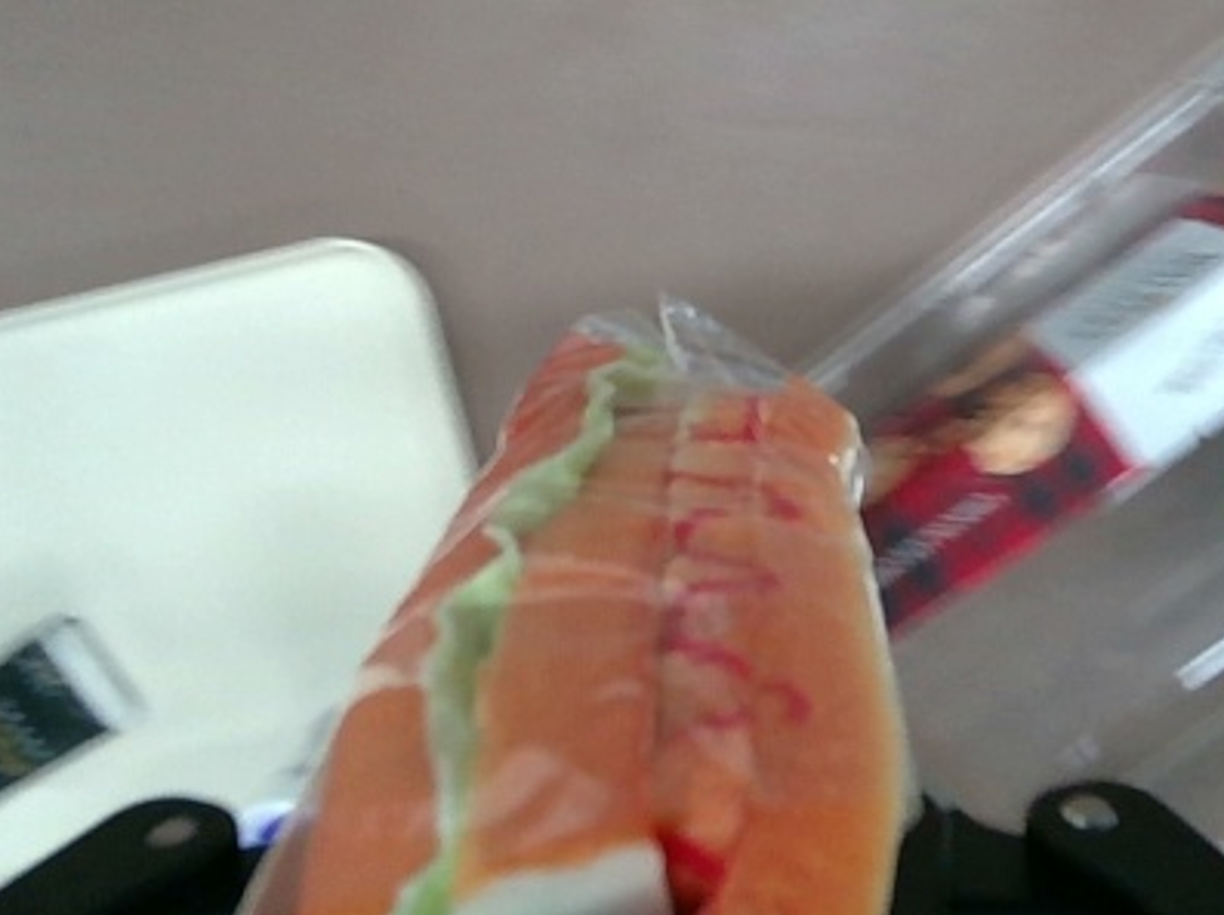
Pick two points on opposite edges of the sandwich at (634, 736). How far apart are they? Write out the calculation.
Actual size: about 4.5 cm
Endpoints: (396, 614), (895, 870)
Size in the image = sqrt((895 - 396)^2 + (870 - 614)^2) = 561 px
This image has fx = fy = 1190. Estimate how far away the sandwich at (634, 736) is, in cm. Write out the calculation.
Depth = focal length * actual size / size in the image = 1190 * 4.5 / 561 = 9.5 cm
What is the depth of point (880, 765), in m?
0.090
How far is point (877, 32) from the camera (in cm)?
47.5
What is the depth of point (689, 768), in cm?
8.4
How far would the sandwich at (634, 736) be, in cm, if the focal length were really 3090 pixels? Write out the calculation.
Depth = focal length * actual size / size in the image = 3090 * 4.5 / 561 = 24.8 cm
